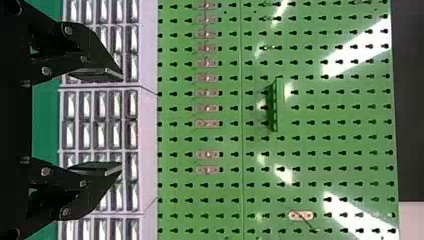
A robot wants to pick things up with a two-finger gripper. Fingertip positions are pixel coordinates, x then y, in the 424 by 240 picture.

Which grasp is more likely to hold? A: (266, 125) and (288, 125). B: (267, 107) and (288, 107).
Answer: B

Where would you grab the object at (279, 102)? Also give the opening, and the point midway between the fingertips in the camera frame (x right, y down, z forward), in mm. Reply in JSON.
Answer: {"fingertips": [[266, 108], [289, 103]], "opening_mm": 75, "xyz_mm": [199, -49, 662]}

